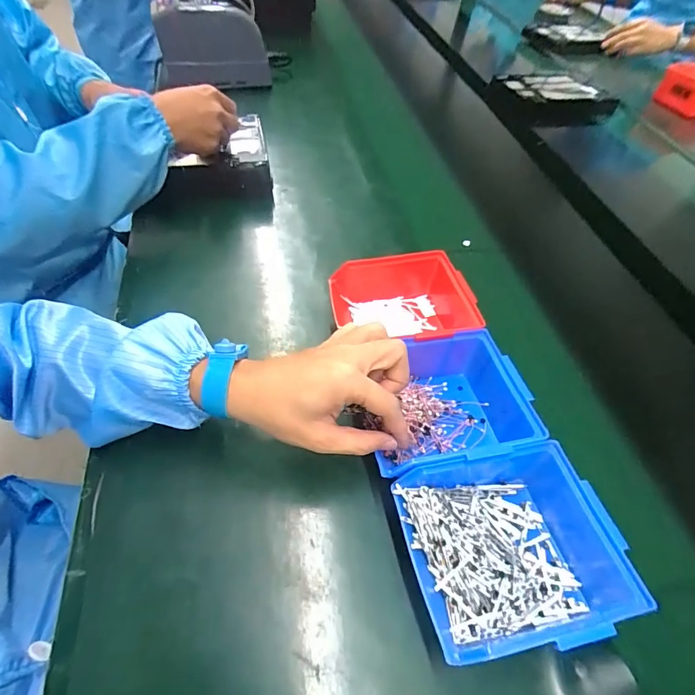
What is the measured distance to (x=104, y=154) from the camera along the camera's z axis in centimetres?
43.6

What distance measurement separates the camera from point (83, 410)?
34.1cm

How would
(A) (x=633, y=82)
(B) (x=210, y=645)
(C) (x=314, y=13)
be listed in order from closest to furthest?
(B) (x=210, y=645) → (C) (x=314, y=13) → (A) (x=633, y=82)

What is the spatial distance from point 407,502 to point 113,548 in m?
0.234

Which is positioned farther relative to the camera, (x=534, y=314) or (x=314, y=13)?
(x=314, y=13)

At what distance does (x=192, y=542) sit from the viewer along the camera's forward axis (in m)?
0.319

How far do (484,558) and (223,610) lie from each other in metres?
0.200

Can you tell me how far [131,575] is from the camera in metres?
0.297

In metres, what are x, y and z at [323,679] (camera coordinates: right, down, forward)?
(-0.017, 0.227, 0.272)

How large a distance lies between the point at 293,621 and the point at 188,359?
8.24 inches

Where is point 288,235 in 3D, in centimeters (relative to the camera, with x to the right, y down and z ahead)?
(-8.4, -15.6, 57.9)

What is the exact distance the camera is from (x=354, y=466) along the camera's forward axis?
367mm

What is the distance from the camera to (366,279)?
47.5cm

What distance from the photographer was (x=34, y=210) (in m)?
0.402

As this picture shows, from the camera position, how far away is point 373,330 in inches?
13.17

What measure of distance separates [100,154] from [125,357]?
0.274m

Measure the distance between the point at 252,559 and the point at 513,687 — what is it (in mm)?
203

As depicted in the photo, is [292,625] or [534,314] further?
[534,314]

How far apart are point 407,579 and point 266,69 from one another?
0.948 m

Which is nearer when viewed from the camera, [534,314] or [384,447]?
[384,447]

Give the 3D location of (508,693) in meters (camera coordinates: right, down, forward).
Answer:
(0.109, 0.236, 0.279)

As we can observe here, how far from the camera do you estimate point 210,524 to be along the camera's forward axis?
33.0 centimetres

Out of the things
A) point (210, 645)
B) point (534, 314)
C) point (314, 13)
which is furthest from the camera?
point (314, 13)
